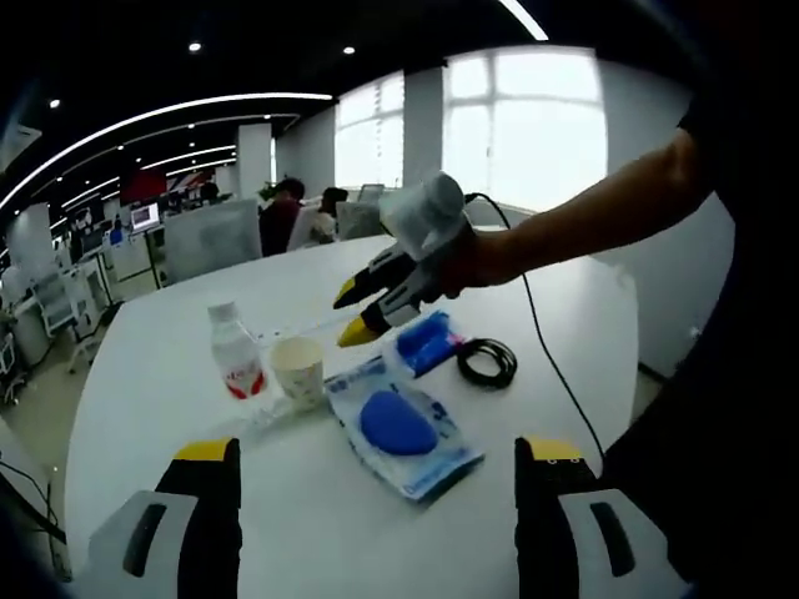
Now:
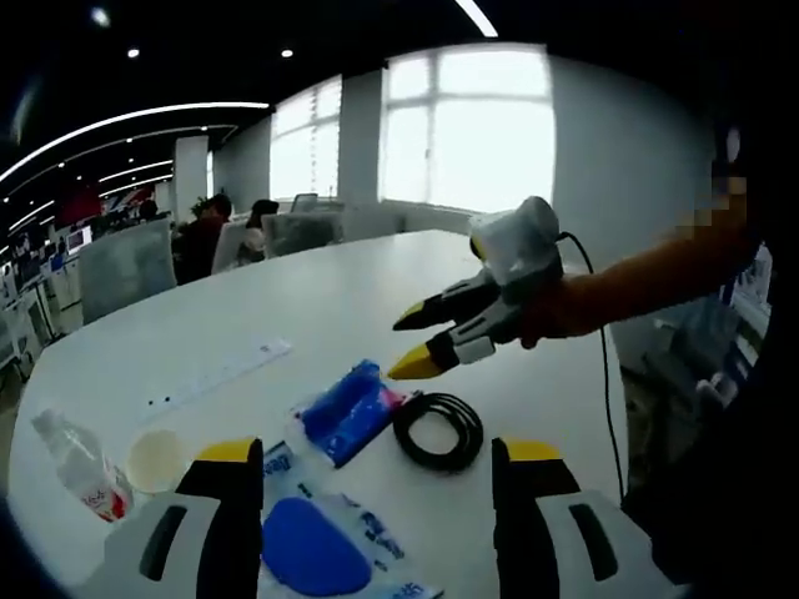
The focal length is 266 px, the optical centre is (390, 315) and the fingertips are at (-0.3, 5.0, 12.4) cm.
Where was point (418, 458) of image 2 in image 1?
[473, 377]
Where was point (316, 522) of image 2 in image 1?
[401, 406]
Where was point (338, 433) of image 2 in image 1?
[419, 356]
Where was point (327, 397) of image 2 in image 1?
[411, 332]
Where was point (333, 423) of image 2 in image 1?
[415, 349]
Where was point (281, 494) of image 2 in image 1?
[377, 388]
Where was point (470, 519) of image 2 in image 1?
[505, 418]
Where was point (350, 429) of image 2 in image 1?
[426, 354]
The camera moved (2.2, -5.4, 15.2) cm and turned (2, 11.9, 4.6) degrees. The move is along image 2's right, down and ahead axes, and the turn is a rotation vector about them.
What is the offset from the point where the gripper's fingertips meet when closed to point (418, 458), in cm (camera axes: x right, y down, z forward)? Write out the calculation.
Same point in image 1: (473, 377)
Lens distortion: too large to triangulate
Depth ≈ 25.8 cm
Right of the camera ≈ 3.1 cm
Down from the camera ≈ 15.5 cm
From the fingertips = (right, down, depth) - fingertips = (3.1, 15.5, 25.8) - (-0.3, 5.0, 12.4) = (3.4, 10.5, 13.4) cm
Would the fingertips close on that exact spot? no
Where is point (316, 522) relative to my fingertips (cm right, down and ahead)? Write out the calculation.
Same point in image 1: (401, 406)
Lens distortion: too large to triangulate
Depth ≈ 18.1 cm
Right of the camera ≈ -6.7 cm
Down from the camera ≈ 18.8 cm
From the fingertips = (right, down, depth) - fingertips = (-6.7, 18.8, 18.1) - (-0.3, 5.0, 12.4) = (-6.4, 13.8, 5.7) cm
Would the fingertips close on that exact spot? no
